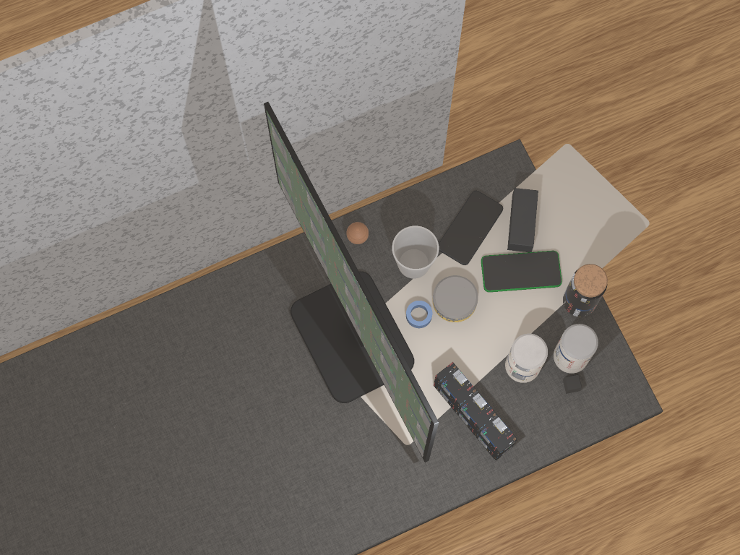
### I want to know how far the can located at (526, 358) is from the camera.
2.47 m

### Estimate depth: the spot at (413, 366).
2.59 m

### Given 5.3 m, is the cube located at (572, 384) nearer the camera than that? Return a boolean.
true

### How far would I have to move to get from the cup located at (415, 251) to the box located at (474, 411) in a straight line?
0.35 m

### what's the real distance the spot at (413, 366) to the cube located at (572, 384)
0.30 m

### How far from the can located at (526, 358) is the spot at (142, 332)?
0.72 m

